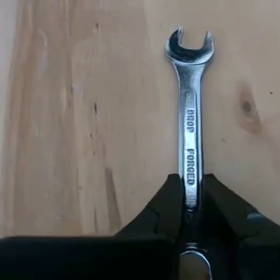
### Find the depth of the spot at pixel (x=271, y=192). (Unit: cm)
roughly 7.2 cm

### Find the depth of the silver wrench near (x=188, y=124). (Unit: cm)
roughly 7.7 cm

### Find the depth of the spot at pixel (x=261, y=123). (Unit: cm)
roughly 7.5 cm

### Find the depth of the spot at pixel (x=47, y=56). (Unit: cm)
roughly 9.5 cm

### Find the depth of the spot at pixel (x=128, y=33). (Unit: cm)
roughly 9.0 cm

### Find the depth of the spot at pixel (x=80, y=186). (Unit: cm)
roughly 8.0 cm

